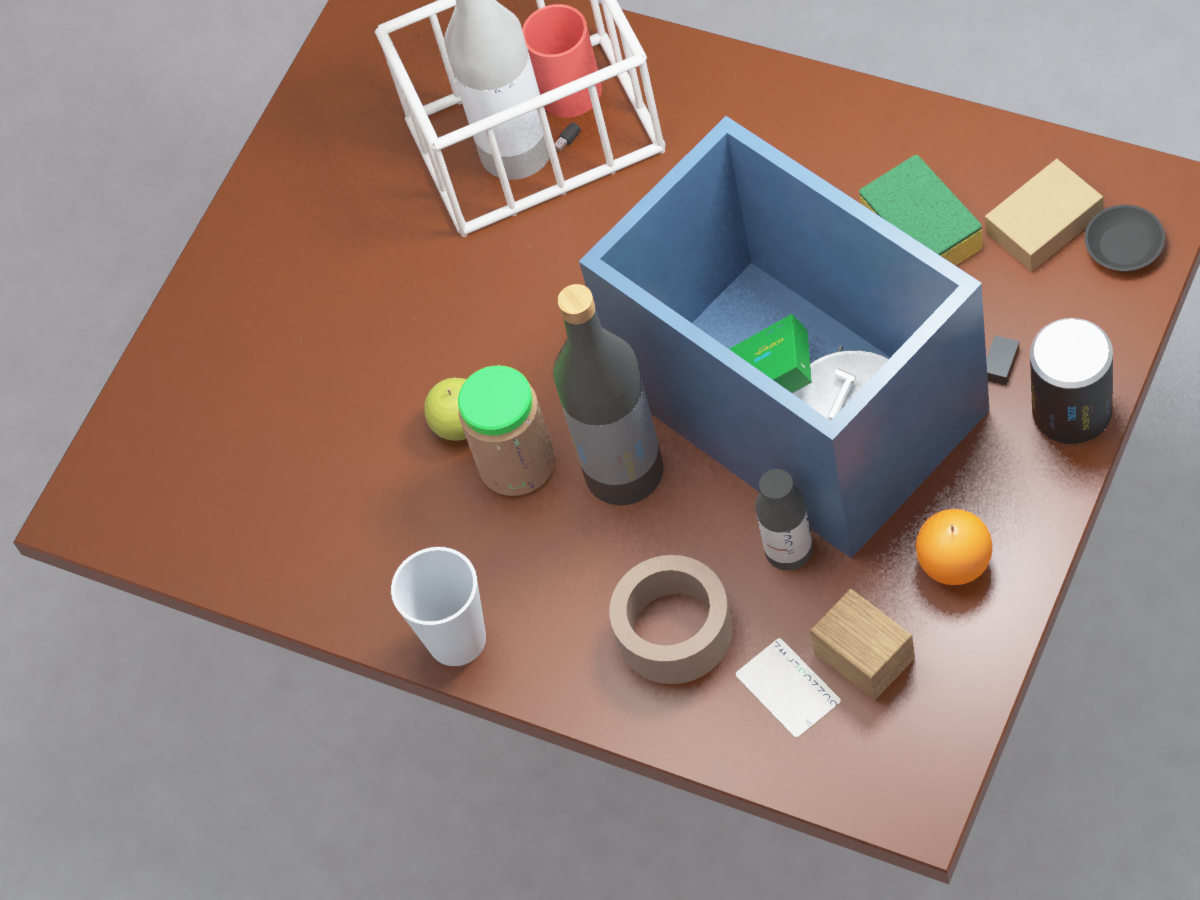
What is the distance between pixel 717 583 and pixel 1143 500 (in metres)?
0.999

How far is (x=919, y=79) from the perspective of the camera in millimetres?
3836

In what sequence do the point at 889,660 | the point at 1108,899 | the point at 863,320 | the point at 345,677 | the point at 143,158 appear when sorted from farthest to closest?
the point at 143,158
the point at 345,677
the point at 1108,899
the point at 863,320
the point at 889,660

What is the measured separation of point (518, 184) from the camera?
2956mm

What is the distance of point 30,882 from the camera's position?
11.317 feet

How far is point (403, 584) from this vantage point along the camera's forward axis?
103.94 inches

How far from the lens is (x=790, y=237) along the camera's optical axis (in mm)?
2750

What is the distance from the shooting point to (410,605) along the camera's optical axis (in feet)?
8.725

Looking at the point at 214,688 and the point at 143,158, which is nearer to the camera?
the point at 214,688

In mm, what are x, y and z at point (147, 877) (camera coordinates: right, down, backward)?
(-530, 500, -3430)

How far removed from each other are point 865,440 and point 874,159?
0.449 metres

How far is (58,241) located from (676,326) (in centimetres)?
155.6

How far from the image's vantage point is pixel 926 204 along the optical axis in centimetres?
282.3

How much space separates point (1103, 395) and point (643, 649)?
1.565ft

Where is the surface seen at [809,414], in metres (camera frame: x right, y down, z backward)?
(0.180, -0.031, -2.518)

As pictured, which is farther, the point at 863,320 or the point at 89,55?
the point at 89,55

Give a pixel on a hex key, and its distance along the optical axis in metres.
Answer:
(842, 391), 2.756 metres

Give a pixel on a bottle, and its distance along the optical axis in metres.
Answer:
(783,521), 2.617 metres

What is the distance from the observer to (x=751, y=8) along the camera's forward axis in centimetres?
393.5
